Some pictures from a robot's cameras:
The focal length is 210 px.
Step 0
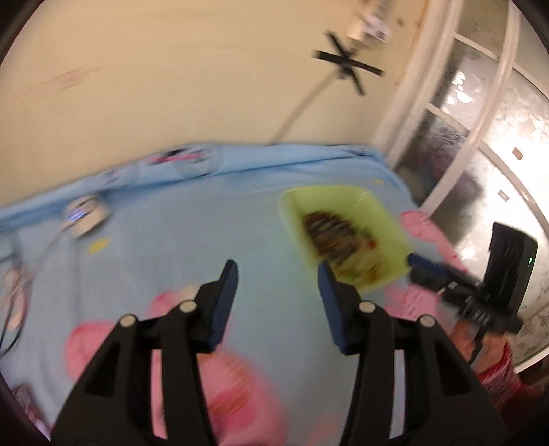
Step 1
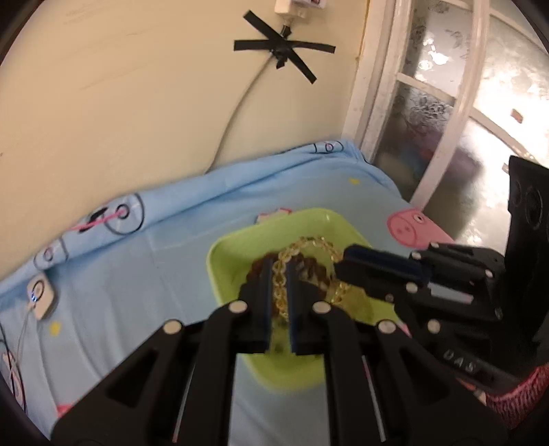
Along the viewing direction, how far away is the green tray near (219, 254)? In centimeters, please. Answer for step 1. Its depth is about 21.2 centimetres.
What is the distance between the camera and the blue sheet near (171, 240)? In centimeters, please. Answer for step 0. Roughly 25.2 centimetres.
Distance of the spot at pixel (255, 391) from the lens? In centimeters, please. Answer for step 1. About 15.1 centimetres from the camera.
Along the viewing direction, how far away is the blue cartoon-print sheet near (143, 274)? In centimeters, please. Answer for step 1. It's about 22.3 centimetres away.
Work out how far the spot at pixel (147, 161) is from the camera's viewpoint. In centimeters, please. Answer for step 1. Roughly 25.8 centimetres from the viewpoint.
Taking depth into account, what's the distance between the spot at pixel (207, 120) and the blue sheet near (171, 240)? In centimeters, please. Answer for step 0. Roughly 20.2 centimetres.
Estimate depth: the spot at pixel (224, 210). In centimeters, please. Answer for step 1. It's 32.2 centimetres away.
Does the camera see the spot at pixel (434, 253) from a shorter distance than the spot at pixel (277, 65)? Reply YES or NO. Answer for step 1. YES
